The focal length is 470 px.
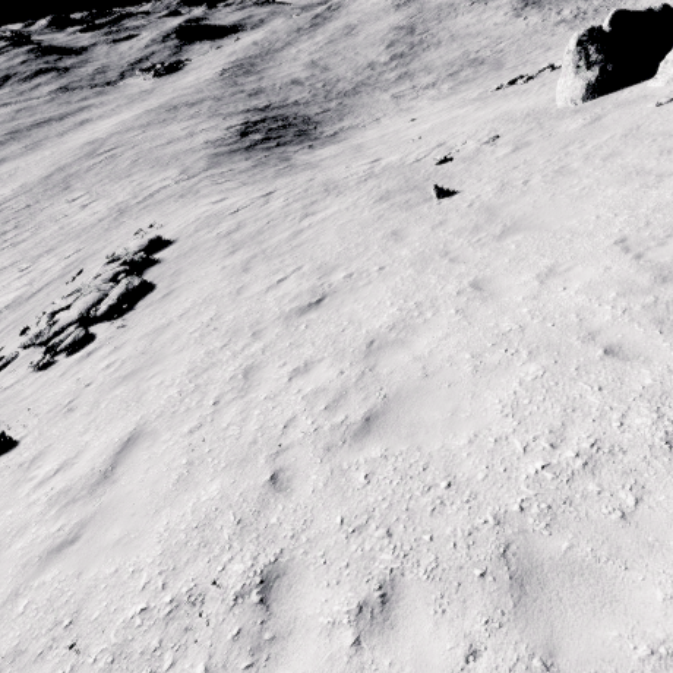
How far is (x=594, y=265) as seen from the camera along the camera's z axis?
24.4 feet

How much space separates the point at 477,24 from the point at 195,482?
89004mm

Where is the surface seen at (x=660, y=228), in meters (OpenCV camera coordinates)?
(4.99, -1.68, 7.70)

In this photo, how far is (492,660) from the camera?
3404 mm

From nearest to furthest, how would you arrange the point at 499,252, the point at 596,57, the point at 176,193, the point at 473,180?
the point at 499,252 → the point at 473,180 → the point at 596,57 → the point at 176,193

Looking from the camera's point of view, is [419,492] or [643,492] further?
[419,492]

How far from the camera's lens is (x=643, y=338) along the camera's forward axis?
573cm

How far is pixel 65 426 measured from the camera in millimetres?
8718

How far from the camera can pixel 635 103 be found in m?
14.8

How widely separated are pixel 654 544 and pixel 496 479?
4.21 ft

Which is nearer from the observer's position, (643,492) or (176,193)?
(643,492)

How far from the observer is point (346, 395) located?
21.8 ft

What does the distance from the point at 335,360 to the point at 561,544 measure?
423cm

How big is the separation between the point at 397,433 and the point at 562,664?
272 cm

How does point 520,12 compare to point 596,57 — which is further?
point 520,12

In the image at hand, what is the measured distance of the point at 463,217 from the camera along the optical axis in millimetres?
11353

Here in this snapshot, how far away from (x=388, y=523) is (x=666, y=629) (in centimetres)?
214

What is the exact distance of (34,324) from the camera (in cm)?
1738

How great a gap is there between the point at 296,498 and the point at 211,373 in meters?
3.87

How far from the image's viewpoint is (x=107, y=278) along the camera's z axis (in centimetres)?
1624

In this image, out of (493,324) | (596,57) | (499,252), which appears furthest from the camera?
(596,57)

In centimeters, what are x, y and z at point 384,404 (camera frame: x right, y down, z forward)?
(60, 89, 622)

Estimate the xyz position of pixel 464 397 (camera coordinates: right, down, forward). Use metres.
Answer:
(1.54, 0.74, 5.87)
